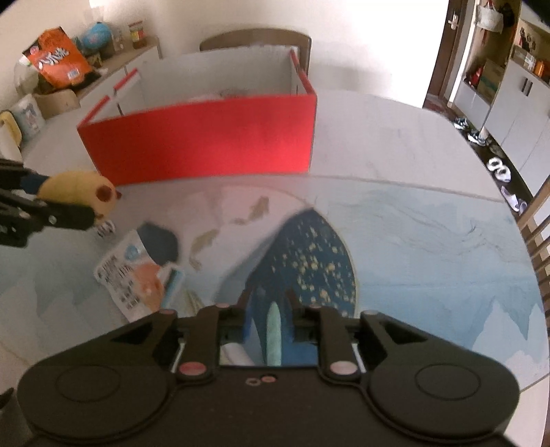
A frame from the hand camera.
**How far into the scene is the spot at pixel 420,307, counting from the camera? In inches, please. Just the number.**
8.3

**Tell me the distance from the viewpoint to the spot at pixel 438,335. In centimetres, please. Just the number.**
19.4

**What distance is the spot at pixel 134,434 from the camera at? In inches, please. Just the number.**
1.3

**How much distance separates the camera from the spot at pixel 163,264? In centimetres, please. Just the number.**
24.2

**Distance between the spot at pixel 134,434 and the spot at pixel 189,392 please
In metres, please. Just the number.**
0.017

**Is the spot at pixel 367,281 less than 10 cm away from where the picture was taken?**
Nope

